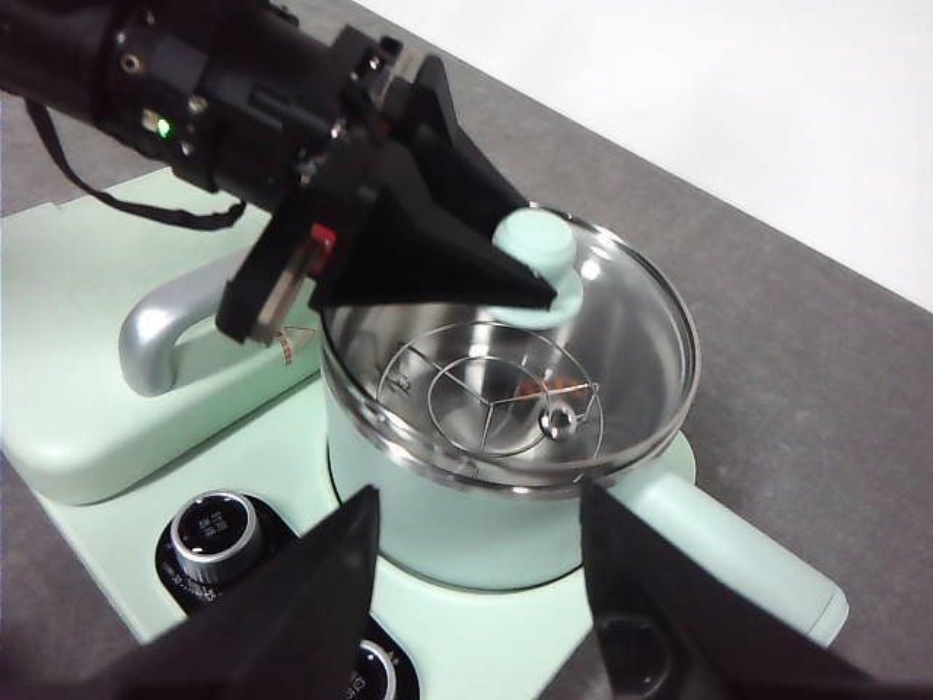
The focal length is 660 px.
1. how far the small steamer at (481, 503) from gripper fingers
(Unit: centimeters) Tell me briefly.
About 10.8 centimetres straight-line.
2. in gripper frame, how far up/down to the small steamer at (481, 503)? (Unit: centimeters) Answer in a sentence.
You'd move 6.1 centimetres down.
